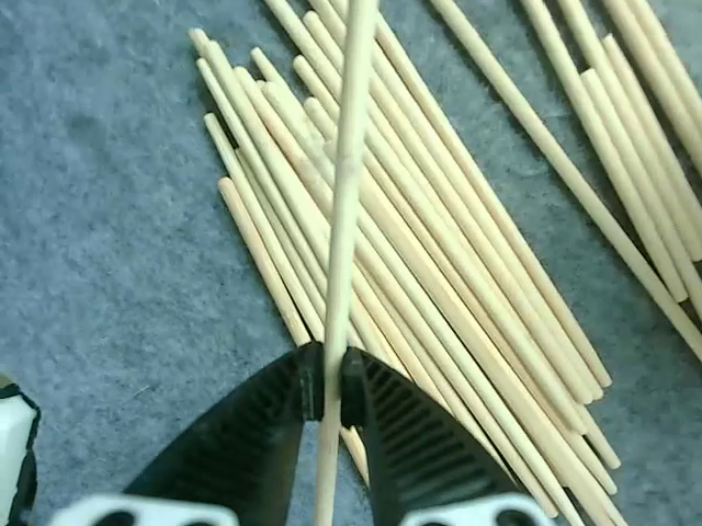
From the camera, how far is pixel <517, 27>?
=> 17.1 cm.
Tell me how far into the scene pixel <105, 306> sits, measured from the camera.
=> 18.1 cm.
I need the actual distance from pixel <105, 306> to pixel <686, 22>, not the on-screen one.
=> 22.9 cm.
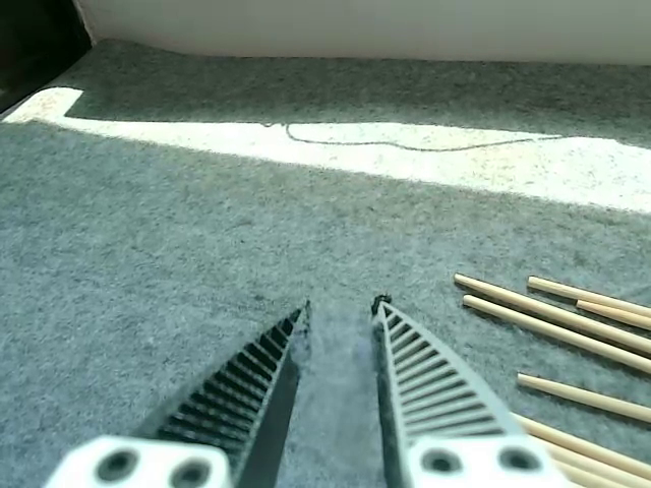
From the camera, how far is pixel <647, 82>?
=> 36.0 cm.
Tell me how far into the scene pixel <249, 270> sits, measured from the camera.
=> 27.5 cm.
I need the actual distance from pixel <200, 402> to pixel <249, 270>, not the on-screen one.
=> 18.5 cm.
